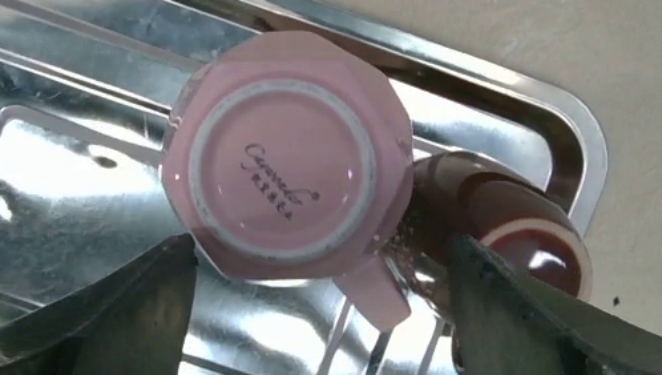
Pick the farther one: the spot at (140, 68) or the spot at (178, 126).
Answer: spot at (140, 68)
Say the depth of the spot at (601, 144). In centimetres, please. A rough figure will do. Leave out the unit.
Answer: 25
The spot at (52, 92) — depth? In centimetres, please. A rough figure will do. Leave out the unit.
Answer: 25
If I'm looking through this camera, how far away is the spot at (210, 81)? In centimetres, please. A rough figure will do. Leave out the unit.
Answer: 15
